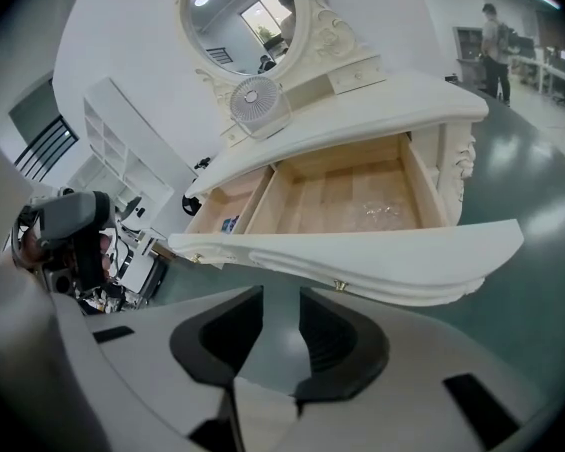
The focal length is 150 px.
<question>For this image, determine the depth of the surface at column 366, row 306.
a: 0.12m
b: 0.08m</question>
<answer>b</answer>
<question>Camera-to-surface at column 281, row 117 range?
a: 0.15m
b: 0.57m
c: 0.37m
d: 0.24m</question>
<answer>c</answer>
<question>For this photo, is the surface at column 417, row 202 or the surface at column 179, row 235 closer to the camera?
a: the surface at column 179, row 235
b: the surface at column 417, row 202</question>
<answer>b</answer>
<question>What's the distance between the surface at column 417, row 202 and the surface at column 151, row 183?
a: 1.99m
b: 3.55m</question>
<answer>a</answer>
